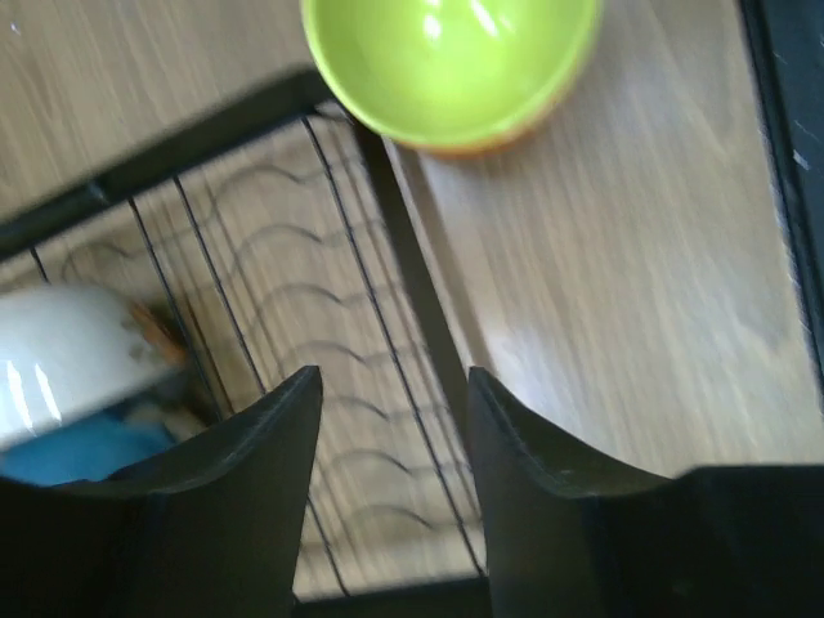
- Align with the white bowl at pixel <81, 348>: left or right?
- Left
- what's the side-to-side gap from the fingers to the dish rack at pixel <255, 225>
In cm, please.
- 9.3 centimeters left
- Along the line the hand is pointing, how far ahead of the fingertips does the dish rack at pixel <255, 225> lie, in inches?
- About 6.4 inches
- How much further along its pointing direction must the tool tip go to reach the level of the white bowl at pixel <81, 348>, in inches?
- About 2.5 inches
